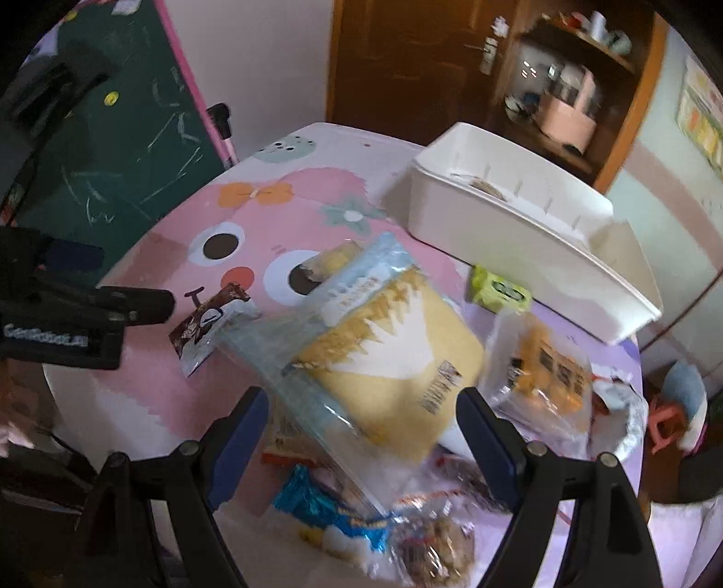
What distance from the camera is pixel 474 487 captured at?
0.151 metres

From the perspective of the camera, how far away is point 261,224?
29.5cm

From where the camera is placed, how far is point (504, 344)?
18.7 centimetres

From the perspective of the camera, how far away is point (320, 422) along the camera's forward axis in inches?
5.42

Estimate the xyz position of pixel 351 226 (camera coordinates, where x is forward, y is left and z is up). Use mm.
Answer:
(302, 11, 74)

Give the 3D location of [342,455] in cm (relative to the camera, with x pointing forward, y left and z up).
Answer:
(13.3, 1.0, -8.7)

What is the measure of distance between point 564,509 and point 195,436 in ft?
0.978

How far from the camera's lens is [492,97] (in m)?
0.946

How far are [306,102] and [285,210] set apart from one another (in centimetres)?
125.7

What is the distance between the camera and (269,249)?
10.65 inches

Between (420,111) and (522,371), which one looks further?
(420,111)

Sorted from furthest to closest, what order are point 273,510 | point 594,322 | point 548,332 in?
point 594,322 → point 548,332 → point 273,510

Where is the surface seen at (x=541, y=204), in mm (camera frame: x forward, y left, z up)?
(380, -296, 154)

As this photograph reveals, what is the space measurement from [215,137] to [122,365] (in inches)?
22.85

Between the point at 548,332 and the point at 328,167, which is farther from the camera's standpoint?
the point at 328,167

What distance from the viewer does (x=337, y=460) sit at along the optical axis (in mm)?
132

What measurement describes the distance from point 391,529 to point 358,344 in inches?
4.48

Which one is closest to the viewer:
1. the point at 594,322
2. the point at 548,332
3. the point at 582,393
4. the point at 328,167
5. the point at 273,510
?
the point at 273,510

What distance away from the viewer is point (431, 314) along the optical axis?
18.5cm

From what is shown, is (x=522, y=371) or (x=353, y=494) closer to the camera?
(x=353, y=494)

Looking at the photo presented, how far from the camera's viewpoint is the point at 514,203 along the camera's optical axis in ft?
1.268

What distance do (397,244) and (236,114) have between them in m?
1.053

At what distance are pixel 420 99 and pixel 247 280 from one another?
134.8cm
